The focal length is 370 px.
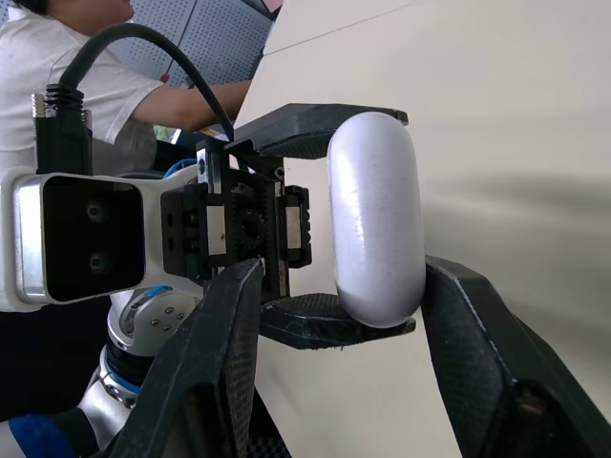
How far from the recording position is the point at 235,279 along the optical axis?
0.08 metres

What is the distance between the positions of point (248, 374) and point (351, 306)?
0.03m

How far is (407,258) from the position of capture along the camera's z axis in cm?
8.2

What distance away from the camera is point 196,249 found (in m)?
0.14

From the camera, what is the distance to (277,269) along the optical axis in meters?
0.16

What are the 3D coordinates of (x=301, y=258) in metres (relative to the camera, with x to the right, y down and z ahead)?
(-0.003, 0.012, 0.168)

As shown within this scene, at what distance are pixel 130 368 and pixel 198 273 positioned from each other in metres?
0.18

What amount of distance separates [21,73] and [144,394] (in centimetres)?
97.1

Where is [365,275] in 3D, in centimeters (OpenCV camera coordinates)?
(1.3, 1.0, 8.2)

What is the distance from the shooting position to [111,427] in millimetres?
276

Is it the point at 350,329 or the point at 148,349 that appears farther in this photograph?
the point at 148,349

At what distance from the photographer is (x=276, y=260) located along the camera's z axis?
0.16 meters

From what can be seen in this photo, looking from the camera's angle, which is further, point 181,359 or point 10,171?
point 10,171

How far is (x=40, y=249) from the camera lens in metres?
0.11

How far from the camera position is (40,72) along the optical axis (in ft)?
2.53

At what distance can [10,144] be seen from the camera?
30.78 inches

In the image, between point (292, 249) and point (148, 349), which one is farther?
point (148, 349)

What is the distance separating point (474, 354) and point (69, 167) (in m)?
0.14

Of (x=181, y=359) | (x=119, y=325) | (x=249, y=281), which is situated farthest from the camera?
(x=119, y=325)

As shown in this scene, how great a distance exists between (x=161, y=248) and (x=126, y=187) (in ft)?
0.09

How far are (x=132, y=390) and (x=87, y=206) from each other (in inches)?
8.26

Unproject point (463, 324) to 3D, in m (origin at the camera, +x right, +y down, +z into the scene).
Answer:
(0.030, 0.018, 0.072)

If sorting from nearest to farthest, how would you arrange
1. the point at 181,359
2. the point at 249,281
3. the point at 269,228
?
the point at 181,359 → the point at 249,281 → the point at 269,228
